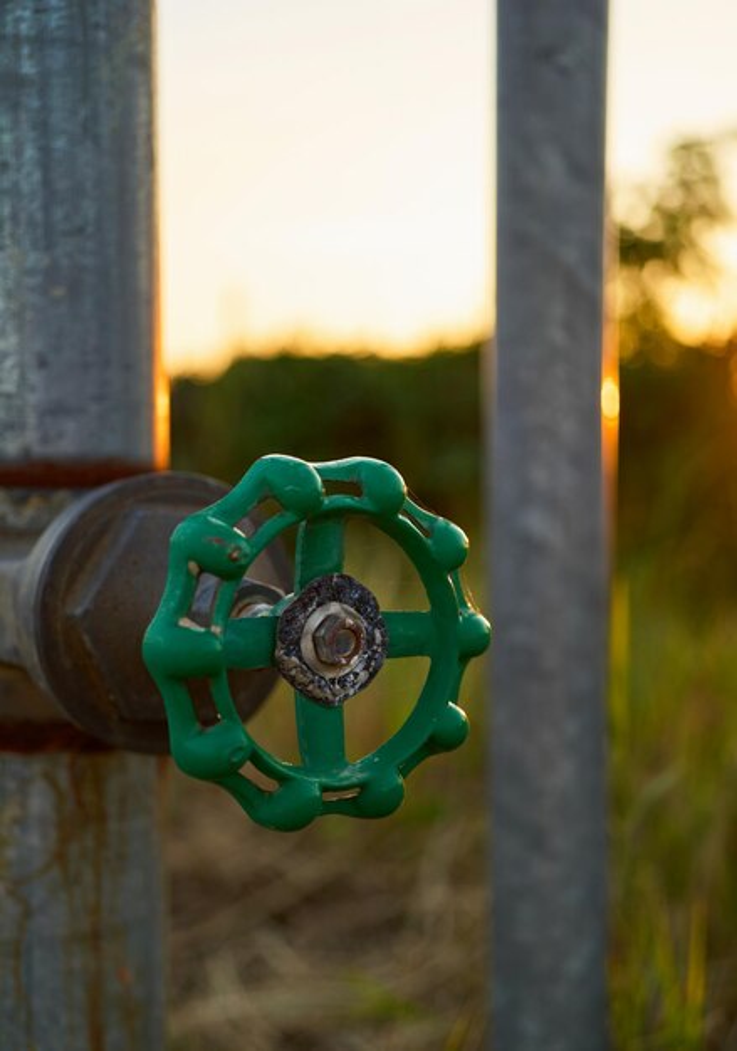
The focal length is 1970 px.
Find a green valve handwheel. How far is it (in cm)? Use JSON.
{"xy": [311, 640], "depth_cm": 36.7}
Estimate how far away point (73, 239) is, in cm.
42.0
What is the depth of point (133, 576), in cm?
41.2
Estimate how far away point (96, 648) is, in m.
0.405
